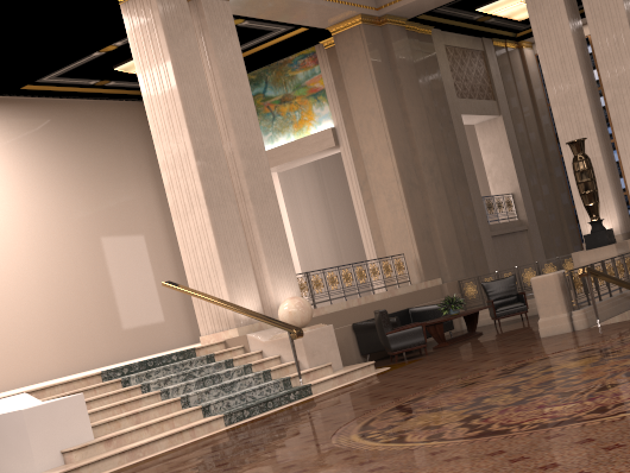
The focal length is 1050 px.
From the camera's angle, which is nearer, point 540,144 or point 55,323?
point 55,323

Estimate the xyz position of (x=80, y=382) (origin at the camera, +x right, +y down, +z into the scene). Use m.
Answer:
(-2.90, 1.81, 13.02)

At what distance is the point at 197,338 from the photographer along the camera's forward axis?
22861 mm

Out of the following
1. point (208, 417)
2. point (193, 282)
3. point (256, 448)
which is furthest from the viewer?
point (193, 282)

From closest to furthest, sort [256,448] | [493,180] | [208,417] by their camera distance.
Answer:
[256,448]
[208,417]
[493,180]

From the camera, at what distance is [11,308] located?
19144mm

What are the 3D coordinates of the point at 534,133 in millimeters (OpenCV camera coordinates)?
(5440, -2540, 25891)

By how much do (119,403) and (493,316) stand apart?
820 cm

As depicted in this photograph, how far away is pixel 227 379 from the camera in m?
13.8

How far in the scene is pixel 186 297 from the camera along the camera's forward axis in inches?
900

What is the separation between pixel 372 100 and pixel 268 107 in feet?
10.4

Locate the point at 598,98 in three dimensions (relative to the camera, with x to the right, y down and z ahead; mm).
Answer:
(5183, -2525, 19070)

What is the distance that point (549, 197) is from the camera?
25.8 metres

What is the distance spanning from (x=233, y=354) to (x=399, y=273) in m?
6.08

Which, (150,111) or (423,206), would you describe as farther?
(423,206)

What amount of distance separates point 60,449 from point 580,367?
5.34m

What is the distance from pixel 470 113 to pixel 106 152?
794cm

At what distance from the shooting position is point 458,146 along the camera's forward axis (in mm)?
22382

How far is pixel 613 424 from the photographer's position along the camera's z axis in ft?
20.1

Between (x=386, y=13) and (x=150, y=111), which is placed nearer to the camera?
(x=150, y=111)

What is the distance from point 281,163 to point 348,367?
8217mm

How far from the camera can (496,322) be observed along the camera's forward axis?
1977 cm

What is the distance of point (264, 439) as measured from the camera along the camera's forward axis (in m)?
9.95
